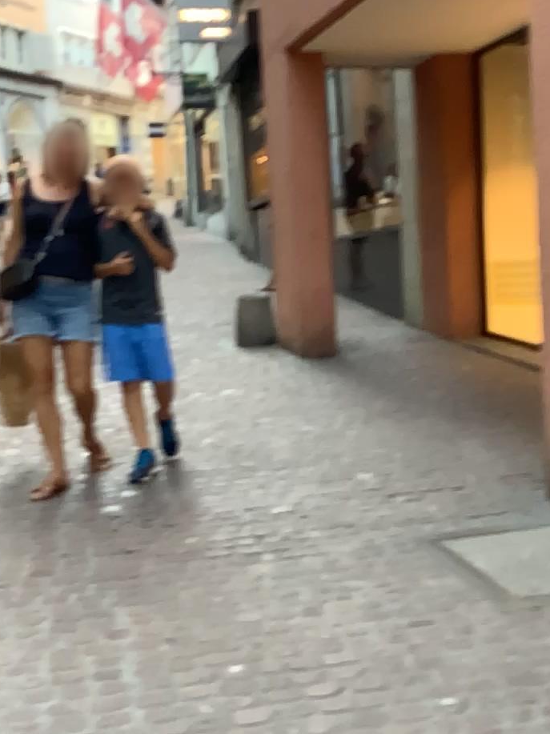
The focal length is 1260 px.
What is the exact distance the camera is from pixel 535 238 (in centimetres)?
487

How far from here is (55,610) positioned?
13.5ft

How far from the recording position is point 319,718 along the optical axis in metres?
3.17

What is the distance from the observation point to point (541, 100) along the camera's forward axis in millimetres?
4714

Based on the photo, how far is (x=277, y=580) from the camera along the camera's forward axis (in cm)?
429

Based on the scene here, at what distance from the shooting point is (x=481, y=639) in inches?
143

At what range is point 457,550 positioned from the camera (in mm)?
4523
